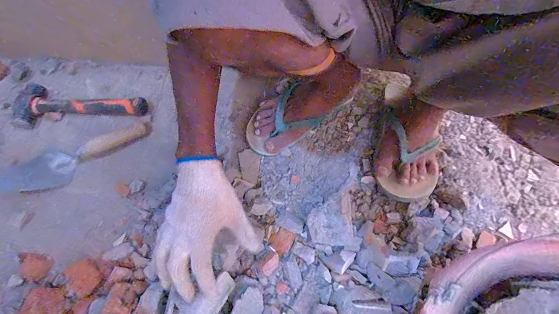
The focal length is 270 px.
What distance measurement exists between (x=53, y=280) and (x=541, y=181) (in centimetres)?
88.2

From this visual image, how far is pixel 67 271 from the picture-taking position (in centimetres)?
43.2

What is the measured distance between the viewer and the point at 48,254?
443 mm

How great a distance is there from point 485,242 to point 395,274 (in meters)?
0.184

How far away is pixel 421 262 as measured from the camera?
45.3 centimetres

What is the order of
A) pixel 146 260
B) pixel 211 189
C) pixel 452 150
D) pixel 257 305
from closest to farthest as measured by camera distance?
pixel 211 189 → pixel 257 305 → pixel 146 260 → pixel 452 150

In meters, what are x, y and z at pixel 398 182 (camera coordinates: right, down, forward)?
(0.209, 0.045, 0.499)

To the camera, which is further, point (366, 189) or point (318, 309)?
point (366, 189)

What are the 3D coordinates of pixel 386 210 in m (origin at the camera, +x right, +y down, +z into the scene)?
(0.192, 0.097, 0.510)

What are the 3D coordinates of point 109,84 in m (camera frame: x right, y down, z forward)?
(-0.386, -0.164, 0.595)

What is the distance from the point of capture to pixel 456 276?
323 mm

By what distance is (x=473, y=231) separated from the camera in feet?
1.632

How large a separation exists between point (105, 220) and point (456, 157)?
2.241ft

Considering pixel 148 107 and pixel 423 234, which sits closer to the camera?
pixel 423 234

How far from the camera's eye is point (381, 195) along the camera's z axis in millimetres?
523

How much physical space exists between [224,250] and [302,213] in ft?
0.515

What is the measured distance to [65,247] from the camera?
45.4 cm

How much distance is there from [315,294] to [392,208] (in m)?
0.208

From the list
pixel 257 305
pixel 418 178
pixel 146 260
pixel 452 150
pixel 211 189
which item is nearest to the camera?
pixel 211 189

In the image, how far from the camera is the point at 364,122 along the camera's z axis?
59.2 cm

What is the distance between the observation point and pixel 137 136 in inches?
22.06

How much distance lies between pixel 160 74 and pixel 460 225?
0.687 m

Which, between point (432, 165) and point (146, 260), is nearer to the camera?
point (146, 260)
